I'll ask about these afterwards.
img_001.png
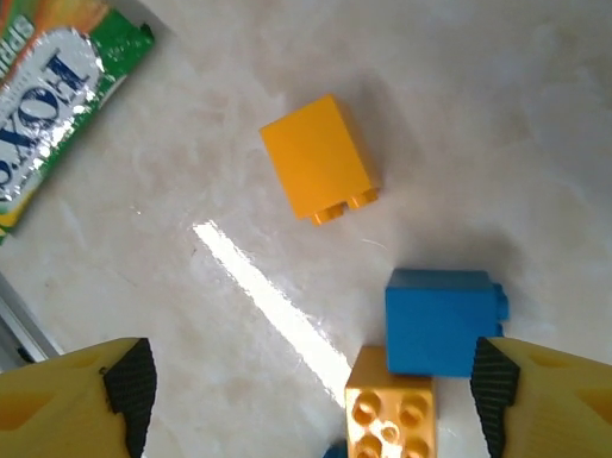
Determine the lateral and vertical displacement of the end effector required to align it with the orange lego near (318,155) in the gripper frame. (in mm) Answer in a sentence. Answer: The lateral and vertical move bringing the gripper in line with the orange lego near (318,155) is 2 mm right and 7 mm up.
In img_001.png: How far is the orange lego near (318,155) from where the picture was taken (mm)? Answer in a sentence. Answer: From the lens, the orange lego near (318,155) is about 174 mm away.
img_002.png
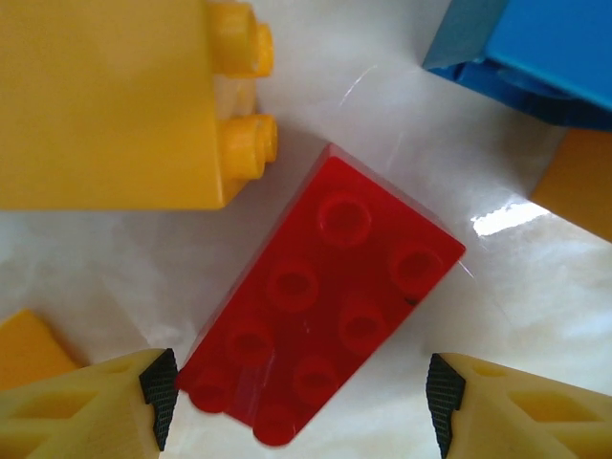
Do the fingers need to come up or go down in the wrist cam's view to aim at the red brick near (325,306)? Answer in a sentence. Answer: Aiming the end effector at the red brick near (325,306) requires, in the camera image, a move up.
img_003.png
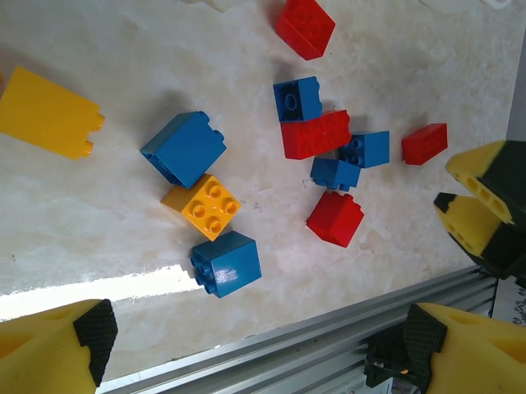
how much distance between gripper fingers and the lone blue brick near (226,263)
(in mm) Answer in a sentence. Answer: Distance from the claw tips to the lone blue brick near (226,263) is estimated at 138 mm.
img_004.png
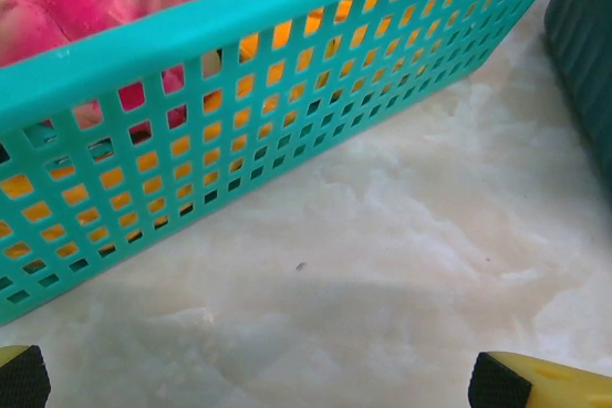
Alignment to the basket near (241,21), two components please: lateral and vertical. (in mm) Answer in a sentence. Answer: Relative to where the gripper currently aims, the basket near (241,21) lies 4 mm left and 68 mm up.
